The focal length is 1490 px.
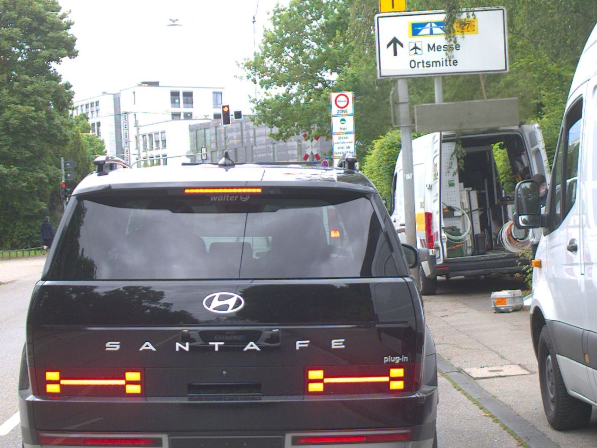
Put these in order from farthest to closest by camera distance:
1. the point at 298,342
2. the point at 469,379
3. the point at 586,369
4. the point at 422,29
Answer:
the point at 422,29 > the point at 469,379 > the point at 586,369 > the point at 298,342

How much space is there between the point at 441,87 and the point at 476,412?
40.2 ft

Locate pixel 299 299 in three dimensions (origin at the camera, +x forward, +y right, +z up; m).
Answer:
(6.04, 0.00, -0.30)

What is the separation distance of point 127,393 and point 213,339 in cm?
43

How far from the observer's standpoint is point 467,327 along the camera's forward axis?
717 inches

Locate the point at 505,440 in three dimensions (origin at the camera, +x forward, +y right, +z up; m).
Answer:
(9.79, 1.35, -1.41)

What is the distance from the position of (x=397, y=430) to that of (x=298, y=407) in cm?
41

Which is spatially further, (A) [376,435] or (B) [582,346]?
(B) [582,346]

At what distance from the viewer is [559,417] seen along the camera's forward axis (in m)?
9.78

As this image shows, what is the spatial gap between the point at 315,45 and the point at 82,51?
9.97m

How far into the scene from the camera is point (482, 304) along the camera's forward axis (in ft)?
70.6

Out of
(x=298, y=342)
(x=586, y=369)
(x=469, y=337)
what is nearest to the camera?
(x=298, y=342)

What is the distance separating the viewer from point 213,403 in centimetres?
600

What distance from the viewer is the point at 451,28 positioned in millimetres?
22873

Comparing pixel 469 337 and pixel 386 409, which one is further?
pixel 469 337

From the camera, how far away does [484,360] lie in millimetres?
14541

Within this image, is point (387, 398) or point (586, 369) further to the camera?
point (586, 369)

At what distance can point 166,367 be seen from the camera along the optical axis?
6006 mm

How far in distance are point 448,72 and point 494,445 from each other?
13760 mm

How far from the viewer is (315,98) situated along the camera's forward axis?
6139cm

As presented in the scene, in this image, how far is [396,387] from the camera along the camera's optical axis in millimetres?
6047

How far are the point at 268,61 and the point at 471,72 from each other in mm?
40357

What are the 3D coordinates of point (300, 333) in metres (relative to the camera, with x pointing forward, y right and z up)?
(6.02, 0.01, -0.44)
